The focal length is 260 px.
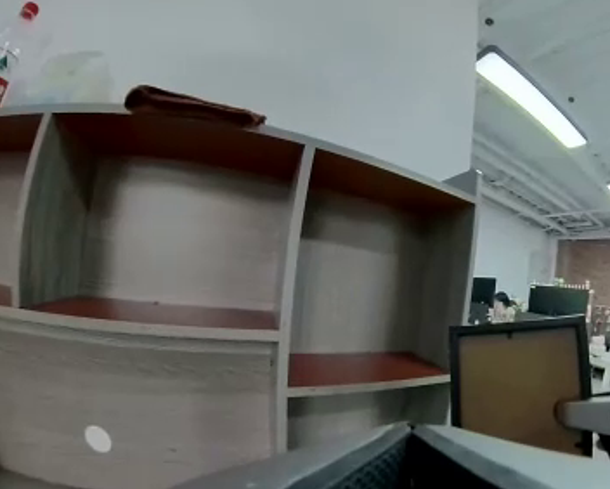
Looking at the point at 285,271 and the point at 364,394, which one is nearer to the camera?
the point at 285,271

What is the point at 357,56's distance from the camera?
0.466 meters

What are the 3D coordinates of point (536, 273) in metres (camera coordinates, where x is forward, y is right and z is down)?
(3.580, 4.238, 0.374)

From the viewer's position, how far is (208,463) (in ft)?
1.190

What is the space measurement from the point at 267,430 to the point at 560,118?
238.9 centimetres

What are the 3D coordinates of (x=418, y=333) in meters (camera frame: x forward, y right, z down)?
(0.420, 0.199, 0.161)

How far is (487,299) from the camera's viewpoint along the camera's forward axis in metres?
2.576

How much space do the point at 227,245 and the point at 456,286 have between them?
350 millimetres

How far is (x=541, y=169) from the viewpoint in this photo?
2483 mm

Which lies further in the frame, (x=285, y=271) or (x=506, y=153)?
(x=506, y=153)

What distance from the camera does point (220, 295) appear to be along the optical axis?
398 mm

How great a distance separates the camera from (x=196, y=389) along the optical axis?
0.377 m

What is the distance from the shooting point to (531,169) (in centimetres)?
252.5

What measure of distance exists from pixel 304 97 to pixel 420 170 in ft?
0.802

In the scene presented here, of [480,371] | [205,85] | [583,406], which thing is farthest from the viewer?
[205,85]

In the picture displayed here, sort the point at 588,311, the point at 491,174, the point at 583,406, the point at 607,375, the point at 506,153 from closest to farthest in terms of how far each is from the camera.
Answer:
the point at 583,406 → the point at 607,375 → the point at 588,311 → the point at 506,153 → the point at 491,174

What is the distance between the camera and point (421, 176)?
32.1 cm

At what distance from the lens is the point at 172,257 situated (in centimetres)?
39.4

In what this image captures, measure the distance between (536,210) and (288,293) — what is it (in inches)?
193.31

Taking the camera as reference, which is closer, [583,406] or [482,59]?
[583,406]

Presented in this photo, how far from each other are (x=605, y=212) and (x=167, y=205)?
5170 mm

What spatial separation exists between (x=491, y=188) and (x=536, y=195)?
0.774 m

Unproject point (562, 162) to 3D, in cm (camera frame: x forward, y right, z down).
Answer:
(216.4, 295.5, -121.4)
